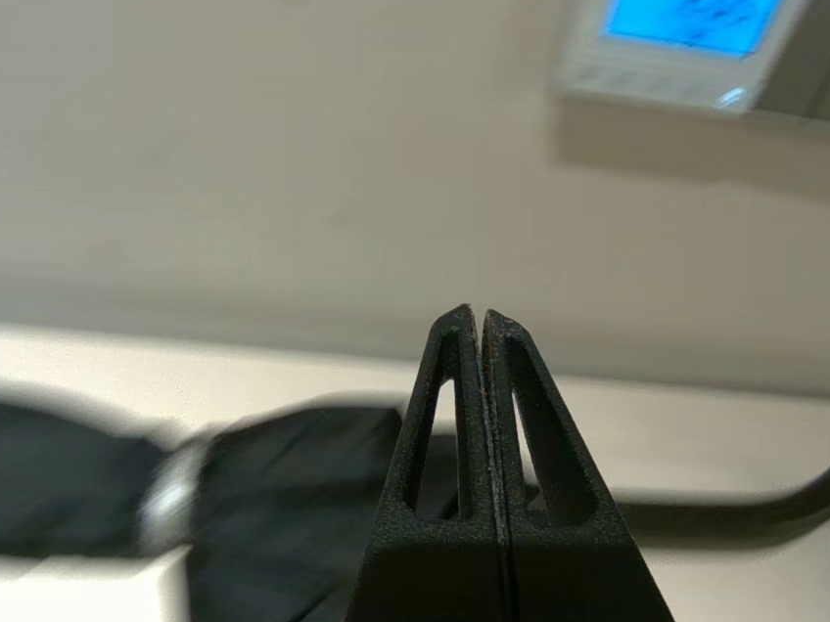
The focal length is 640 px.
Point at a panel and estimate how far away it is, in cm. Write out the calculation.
Position in the image: (581, 49)
Endpoints: (562, 51), (780, 51)
Span in the image = 780 − 562 = 218 px
True span ≈ 9.4 cm
Depth = focal length × true span / span in the image = 640 × 9.4 / 218 = 27.6 cm
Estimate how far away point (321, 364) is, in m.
0.378
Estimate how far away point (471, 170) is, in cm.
33.0
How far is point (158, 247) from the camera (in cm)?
36.3
